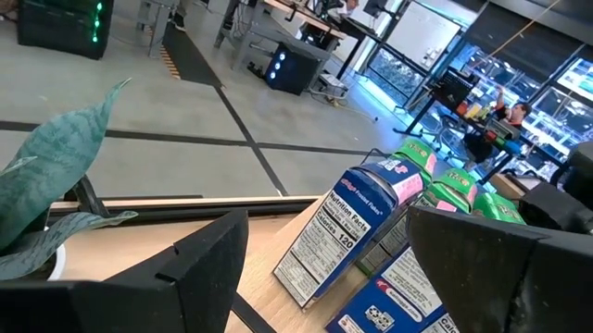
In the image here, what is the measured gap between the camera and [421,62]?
3283 millimetres

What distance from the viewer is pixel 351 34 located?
2.84 metres

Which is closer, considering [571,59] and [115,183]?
[115,183]

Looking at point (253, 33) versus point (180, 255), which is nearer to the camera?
point (180, 255)

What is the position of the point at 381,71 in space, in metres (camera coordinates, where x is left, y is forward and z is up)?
(-0.969, 3.550, 1.151)

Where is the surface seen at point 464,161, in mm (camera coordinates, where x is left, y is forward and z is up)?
(-1741, 3148, 76)

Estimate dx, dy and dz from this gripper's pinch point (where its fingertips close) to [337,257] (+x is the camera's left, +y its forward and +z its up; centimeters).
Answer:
(-1.7, 10.7, -4.5)

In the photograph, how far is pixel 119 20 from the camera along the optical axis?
2536mm

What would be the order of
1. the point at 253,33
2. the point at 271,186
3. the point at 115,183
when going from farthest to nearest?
the point at 253,33
the point at 271,186
the point at 115,183

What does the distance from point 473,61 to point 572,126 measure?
1.11m

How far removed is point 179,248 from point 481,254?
0.233 feet

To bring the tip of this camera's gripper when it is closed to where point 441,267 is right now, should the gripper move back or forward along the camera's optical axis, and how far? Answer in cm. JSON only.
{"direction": "back", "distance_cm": 2.7}

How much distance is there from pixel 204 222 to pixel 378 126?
3.06 m

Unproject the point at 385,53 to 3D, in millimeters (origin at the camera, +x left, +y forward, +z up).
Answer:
(-1010, 3497, 1352)

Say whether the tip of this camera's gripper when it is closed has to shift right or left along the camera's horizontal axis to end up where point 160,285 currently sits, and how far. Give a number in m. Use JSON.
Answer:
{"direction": "left", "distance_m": 0.037}

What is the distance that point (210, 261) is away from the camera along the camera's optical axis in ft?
0.25

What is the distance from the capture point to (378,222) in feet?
0.64

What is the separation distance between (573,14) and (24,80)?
171.26 inches

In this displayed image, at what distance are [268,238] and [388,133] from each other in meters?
3.00

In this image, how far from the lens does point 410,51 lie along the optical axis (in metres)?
3.32

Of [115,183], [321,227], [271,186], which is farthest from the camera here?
[271,186]

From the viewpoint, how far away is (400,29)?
3354 millimetres

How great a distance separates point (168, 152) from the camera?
152.1 cm

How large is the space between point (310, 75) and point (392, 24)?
1.36 metres

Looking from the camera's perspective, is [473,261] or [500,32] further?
[500,32]

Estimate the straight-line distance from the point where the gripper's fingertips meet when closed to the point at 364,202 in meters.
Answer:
0.09

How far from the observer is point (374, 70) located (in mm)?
3597
